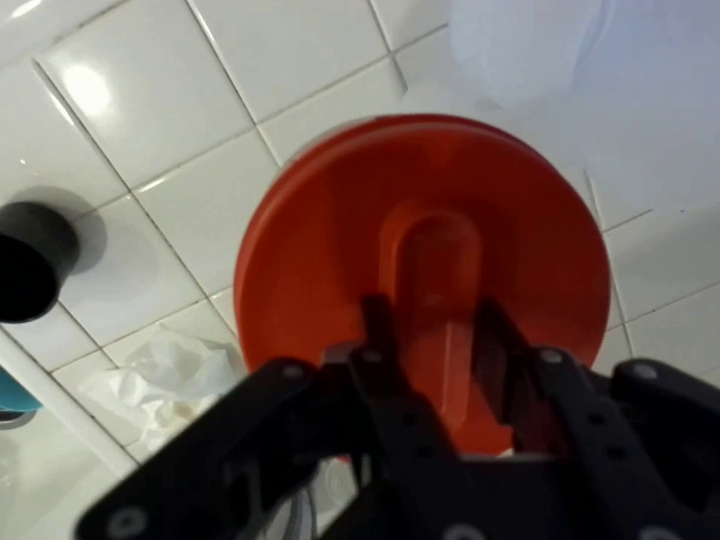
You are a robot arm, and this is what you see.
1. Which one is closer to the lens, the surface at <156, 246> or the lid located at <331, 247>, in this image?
lid located at <331, 247>
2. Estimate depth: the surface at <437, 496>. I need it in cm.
7.7
